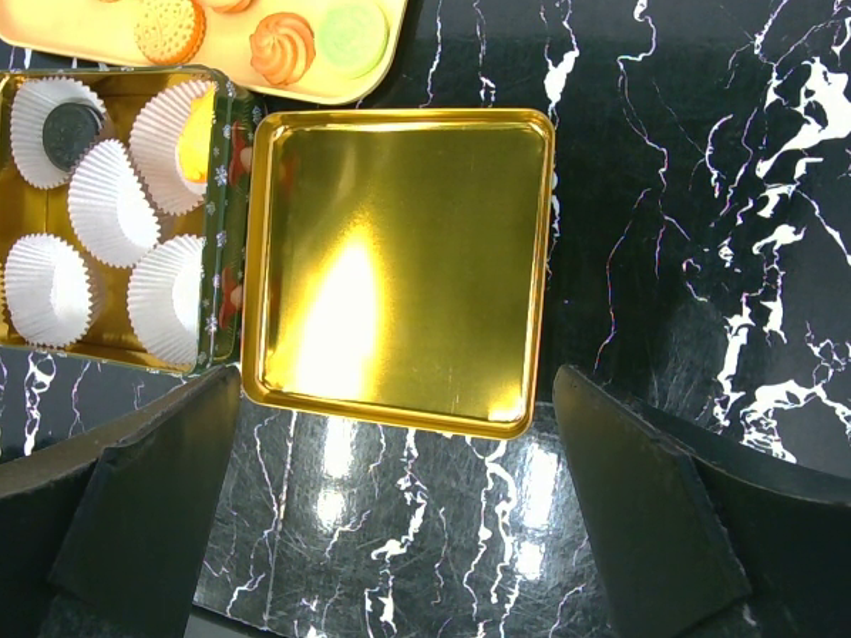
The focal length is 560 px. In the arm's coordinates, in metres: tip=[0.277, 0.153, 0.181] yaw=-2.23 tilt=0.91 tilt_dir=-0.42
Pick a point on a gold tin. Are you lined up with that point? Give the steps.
Gold tin: pixel (14, 210)
Going straight down, the gripper lands at: (487, 343)
Offset right in the picture ≈ -0.301 m
Offset up in the picture ≈ 0.086 m
Picture right, in the arm's axes = (cos(yaw), sin(yaw)) = (cos(-2.23), sin(-2.23)) = (-0.612, -0.790)
Picture up, in the arm's axes = (-sin(yaw), cos(yaw)) = (0.790, -0.612)
Move = offset right × picture right + offset up × picture up = -0.301 × (-0.612, -0.790) + 0.086 × (0.790, -0.612) = (0.252, 0.185) m
Goal = tip + move = (0.277, 0.153) + (0.252, 0.185) = (0.529, 0.338) m
Distance to move = √(0.252² + 0.185²) = 0.313 m
Lined up (within 0.02 m)? 0.313 ≥ 0.02, so no
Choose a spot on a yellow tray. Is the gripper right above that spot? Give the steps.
Yellow tray: pixel (397, 227)
Going straight down, the gripper lands at: (487, 343)
Offset right in the picture ≈ -0.051 m
Offset up in the picture ≈ 0.066 m
Picture right, in the arm's axes = (cos(yaw), sin(yaw)) = (cos(-2.23), sin(-2.23)) = (-0.612, -0.790)
Picture up, in the arm's axes = (-sin(yaw), cos(yaw)) = (0.790, -0.612)
Move = offset right × picture right + offset up × picture up = -0.051 × (-0.612, -0.790) + 0.066 × (0.790, -0.612) = (0.083, 0.000) m
Goal = tip + move = (0.277, 0.153) + (0.083, 0.000) = (0.360, 0.153) m
Distance to move = √(0.083² + 0.000²) = 0.083 m
Lined up (within 0.02 m)? 0.083 ≥ 0.02, so no
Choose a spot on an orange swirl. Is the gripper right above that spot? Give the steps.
Orange swirl: pixel (283, 51)
Going straight down, the gripper lands at: (487, 343)
Offset right in the picture ≈ -0.115 m
Offset up in the picture ≈ 0.169 m
Picture right, in the arm's axes = (cos(yaw), sin(yaw)) = (cos(-2.23), sin(-2.23)) = (-0.612, -0.790)
Picture up, in the arm's axes = (-sin(yaw), cos(yaw)) = (0.790, -0.612)
Move = offset right × picture right + offset up × picture up = -0.115 × (-0.612, -0.790) + 0.169 × (0.790, -0.612) = (0.204, -0.013) m
Goal = tip + move = (0.277, 0.153) + (0.204, -0.013) = (0.481, 0.140) m
Distance to move = √(0.204² + (-0.013)²) = 0.204 m
Lined up (within 0.02 m)? 0.204 ≥ 0.02, so no
